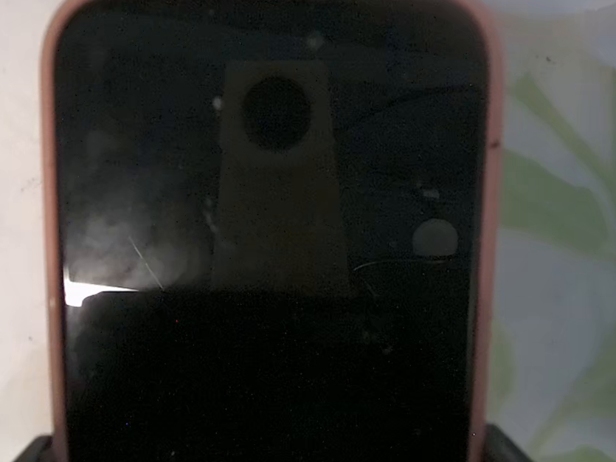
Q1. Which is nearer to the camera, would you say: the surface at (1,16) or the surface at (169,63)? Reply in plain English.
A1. The surface at (169,63) sits closer.

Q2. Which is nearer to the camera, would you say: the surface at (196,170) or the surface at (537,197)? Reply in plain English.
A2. The surface at (196,170) sits closer.

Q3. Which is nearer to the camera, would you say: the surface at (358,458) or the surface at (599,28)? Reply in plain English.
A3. The surface at (358,458) sits closer.

